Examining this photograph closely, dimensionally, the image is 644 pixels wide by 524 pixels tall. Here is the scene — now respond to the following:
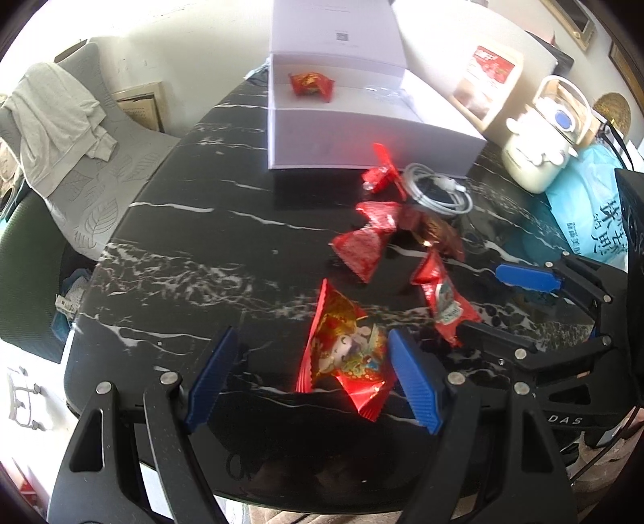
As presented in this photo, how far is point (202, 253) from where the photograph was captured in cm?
15.9

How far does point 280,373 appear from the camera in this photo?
127 millimetres

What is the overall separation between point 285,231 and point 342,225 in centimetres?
4.3

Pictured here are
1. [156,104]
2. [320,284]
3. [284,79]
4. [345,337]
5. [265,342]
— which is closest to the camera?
[345,337]

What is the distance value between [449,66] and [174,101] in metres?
0.82

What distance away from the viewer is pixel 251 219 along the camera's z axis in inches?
6.99

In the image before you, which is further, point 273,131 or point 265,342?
point 273,131

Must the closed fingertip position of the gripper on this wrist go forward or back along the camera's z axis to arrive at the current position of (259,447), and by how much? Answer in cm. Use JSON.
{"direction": "back", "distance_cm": 2.7}

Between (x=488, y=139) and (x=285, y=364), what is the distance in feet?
1.56

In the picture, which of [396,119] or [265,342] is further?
[396,119]

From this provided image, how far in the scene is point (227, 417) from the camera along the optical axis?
0.11 metres

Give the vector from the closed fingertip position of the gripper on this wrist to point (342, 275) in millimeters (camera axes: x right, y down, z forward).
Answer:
(19, -24, 32)

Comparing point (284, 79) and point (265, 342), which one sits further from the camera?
point (284, 79)

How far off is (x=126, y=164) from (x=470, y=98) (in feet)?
2.81

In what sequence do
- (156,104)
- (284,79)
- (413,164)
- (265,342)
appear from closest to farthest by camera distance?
(265,342), (413,164), (284,79), (156,104)

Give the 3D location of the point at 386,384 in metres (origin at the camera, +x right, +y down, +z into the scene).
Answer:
(0.036, 0.062, 0.107)

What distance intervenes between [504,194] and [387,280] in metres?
0.24

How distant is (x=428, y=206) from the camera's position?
0.629 ft

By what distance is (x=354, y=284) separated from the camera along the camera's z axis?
0.16 metres

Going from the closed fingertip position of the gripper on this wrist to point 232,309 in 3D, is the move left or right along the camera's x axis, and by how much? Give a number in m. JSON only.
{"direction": "left", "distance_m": 0.049}

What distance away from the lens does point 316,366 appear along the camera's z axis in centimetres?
10.7

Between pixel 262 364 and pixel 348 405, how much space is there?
5.4 centimetres

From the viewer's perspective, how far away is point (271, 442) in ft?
0.35

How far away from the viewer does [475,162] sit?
271 millimetres

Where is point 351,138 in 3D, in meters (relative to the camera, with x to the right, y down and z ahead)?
(0.032, -0.101, 0.189)

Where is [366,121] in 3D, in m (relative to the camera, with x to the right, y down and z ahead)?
(0.043, -0.111, 0.175)

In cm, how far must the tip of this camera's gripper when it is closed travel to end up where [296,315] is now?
1.8
